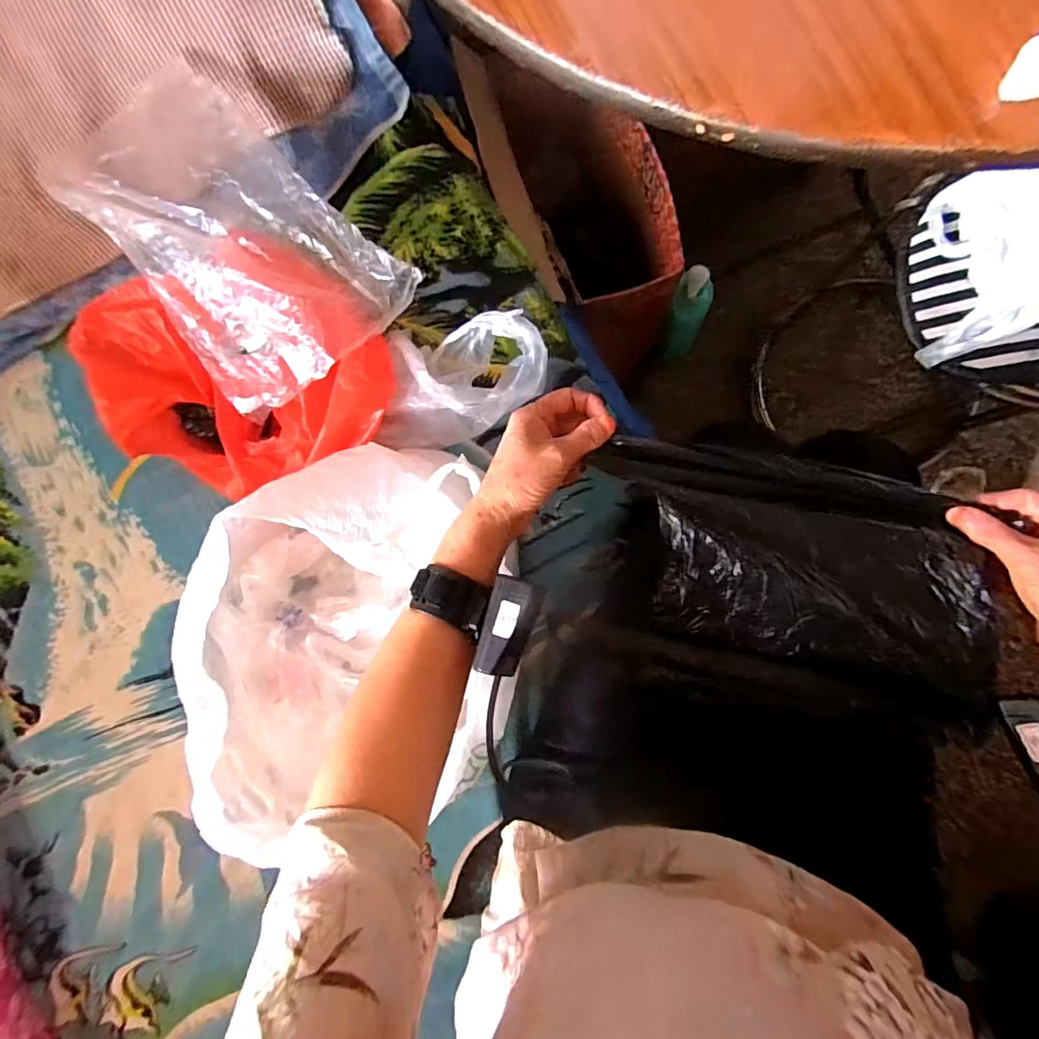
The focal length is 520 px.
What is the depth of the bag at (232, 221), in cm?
47.8
